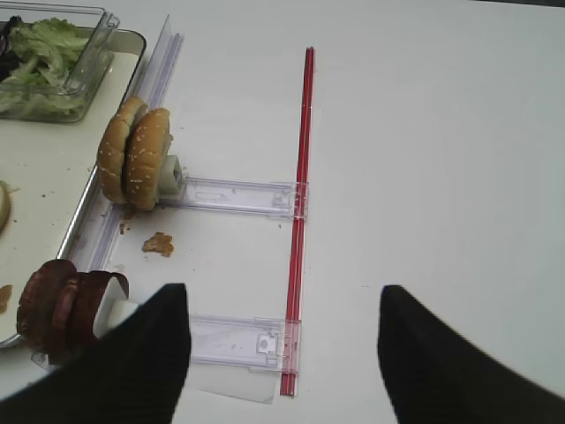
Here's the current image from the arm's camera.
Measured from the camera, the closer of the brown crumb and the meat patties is the meat patties.
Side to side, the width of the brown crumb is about 2.5 centimeters.
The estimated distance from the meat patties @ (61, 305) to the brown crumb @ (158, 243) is 10.4 centimeters.
